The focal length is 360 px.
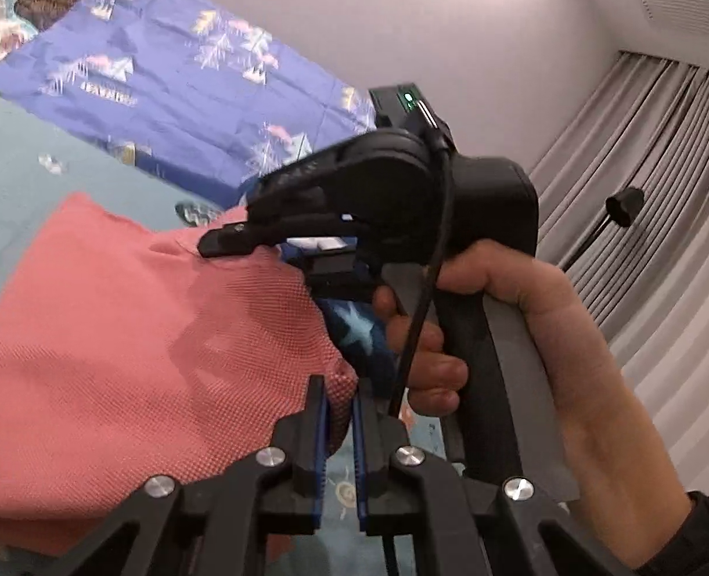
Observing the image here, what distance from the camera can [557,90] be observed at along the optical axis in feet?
4.623

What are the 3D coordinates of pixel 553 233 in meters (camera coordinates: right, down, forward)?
(0.879, -0.246, 1.395)

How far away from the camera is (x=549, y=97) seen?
1.425m

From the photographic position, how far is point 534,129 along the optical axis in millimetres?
1508

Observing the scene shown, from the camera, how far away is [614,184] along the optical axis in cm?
119.2

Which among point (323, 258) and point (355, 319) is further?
point (355, 319)

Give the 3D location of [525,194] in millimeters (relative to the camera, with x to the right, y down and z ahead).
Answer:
(62, -34, 117)

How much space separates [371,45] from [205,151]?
2.904 feet

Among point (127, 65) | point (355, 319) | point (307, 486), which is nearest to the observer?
point (307, 486)

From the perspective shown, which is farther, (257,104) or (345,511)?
(257,104)

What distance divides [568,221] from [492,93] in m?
0.669

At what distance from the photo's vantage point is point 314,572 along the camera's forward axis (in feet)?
0.568

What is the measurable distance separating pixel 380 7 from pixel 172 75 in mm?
852

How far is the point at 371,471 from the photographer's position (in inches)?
2.97

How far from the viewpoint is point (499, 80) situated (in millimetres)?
1345

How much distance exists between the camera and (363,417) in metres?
0.098

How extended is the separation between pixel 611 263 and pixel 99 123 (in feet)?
5.271

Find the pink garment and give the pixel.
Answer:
(135,373)
